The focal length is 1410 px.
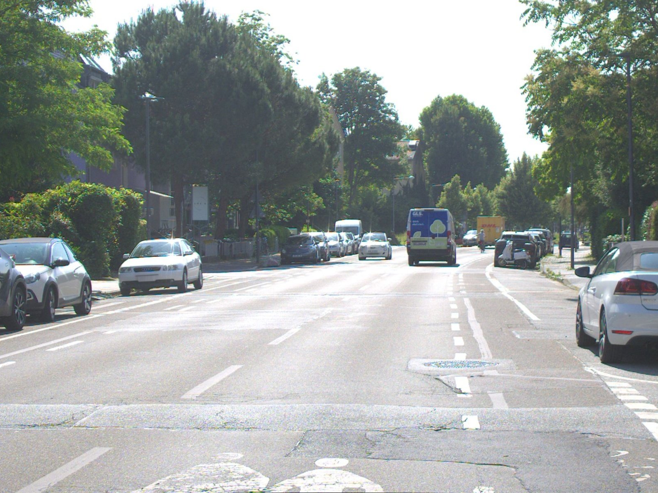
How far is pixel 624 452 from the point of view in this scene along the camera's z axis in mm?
9564

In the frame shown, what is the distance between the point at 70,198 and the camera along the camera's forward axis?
1871 inches

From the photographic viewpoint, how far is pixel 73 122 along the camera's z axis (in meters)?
36.4

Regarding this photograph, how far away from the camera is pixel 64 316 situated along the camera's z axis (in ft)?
80.9

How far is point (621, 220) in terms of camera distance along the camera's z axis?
6381cm

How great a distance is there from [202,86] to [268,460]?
57441mm

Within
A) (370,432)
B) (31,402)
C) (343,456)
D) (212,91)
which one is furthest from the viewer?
(212,91)

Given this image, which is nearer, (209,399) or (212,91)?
(209,399)

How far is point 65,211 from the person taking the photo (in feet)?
155

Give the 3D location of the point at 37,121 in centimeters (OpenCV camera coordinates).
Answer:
(-728, -310, 3509)

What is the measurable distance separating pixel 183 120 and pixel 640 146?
33126 mm

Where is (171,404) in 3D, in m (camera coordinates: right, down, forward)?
(-1.32, 1.32, 11.79)

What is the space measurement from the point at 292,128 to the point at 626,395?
191 feet

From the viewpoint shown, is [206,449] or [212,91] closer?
[206,449]

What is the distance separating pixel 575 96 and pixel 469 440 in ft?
84.9

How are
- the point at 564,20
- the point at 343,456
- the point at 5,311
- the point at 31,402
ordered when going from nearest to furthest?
1. the point at 343,456
2. the point at 31,402
3. the point at 5,311
4. the point at 564,20

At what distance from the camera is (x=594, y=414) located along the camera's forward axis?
37.1ft

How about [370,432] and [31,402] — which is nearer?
[370,432]

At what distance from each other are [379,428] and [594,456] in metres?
1.86

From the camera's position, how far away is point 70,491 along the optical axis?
25.9ft

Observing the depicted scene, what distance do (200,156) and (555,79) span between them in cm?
2893

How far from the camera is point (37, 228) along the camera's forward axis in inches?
1579

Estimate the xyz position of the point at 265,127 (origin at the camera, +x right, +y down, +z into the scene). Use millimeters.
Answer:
(-2975, -5513, 65967)
